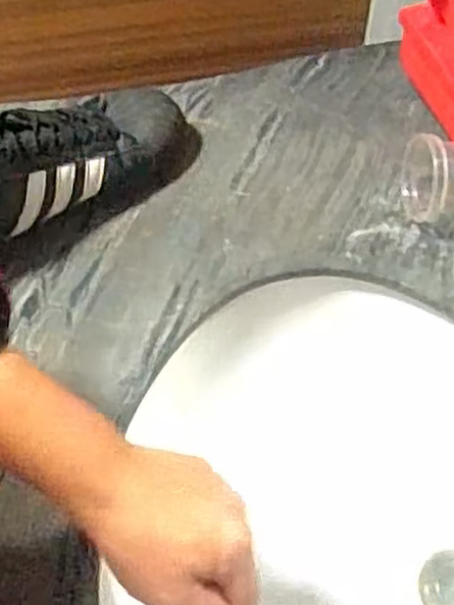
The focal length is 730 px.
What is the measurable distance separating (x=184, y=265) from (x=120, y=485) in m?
0.243

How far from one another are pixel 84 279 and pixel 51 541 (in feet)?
0.652

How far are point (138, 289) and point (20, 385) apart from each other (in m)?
0.211

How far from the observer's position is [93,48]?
1151 millimetres

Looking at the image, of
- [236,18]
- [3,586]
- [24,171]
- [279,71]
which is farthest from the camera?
[236,18]

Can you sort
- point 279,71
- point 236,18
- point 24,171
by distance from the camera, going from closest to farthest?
point 24,171
point 279,71
point 236,18

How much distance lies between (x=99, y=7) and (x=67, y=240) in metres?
0.635

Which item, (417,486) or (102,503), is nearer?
(102,503)

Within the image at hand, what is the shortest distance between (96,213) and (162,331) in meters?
0.119

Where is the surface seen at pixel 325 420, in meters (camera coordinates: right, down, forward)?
(0.088, 0.105, 0.640)

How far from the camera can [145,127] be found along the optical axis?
604 millimetres

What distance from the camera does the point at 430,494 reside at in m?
0.616

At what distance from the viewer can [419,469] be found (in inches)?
24.42

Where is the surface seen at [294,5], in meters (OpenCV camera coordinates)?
(0.107, -0.464, 1.139)

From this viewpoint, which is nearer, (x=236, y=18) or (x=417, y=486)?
(x=417, y=486)

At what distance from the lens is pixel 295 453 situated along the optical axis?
2.121ft

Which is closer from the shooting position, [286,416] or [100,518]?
[100,518]

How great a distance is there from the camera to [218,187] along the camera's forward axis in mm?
625

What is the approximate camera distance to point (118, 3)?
3.606 ft

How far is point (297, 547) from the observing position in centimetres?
63.7

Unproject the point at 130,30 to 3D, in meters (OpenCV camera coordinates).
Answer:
(-0.146, -0.417, 1.142)

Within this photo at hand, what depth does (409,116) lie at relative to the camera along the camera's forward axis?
2.136 feet

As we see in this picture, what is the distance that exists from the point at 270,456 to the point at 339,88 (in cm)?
34.6
